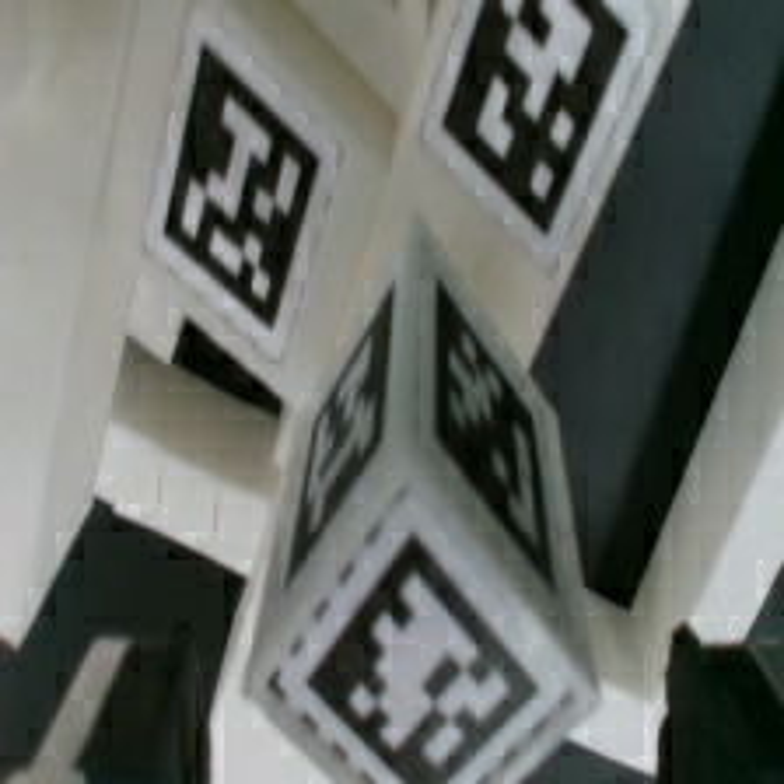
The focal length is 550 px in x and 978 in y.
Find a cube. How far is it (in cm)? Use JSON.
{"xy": [421, 491], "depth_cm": 5.6}
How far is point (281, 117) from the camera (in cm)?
8.7
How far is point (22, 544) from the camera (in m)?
0.110
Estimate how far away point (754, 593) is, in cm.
19.2
